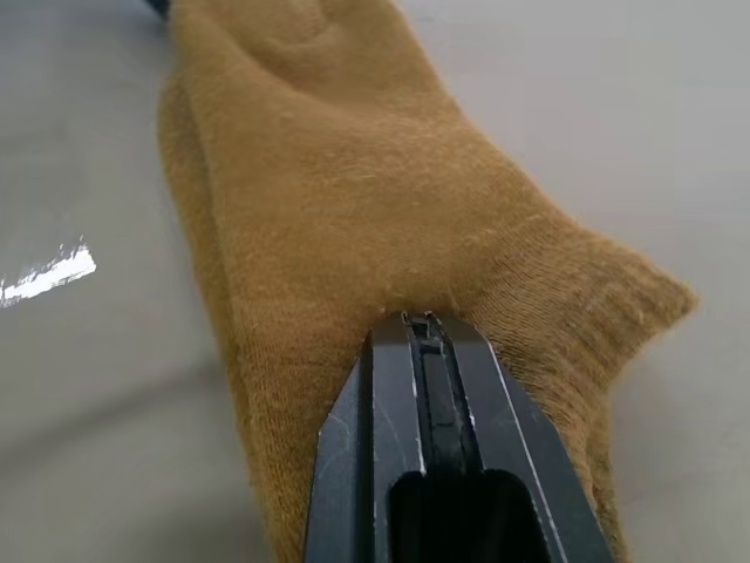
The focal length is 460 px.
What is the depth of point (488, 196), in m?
0.111
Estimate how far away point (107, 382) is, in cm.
9.7
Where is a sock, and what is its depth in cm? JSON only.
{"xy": [342, 198], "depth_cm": 11.0}
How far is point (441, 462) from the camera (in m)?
0.060
